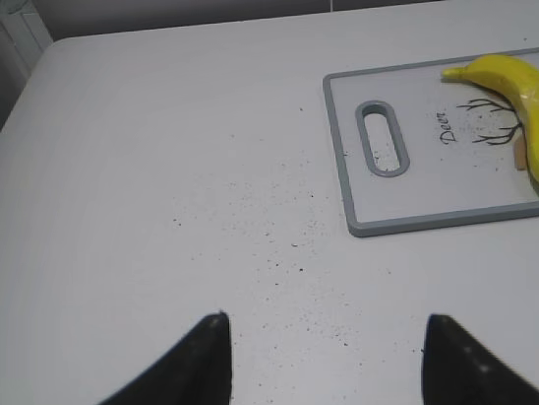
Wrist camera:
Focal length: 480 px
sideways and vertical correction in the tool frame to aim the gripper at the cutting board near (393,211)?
6.2 cm to the right, then 6.6 cm down
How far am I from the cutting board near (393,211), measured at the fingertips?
Approximately 30.9 cm
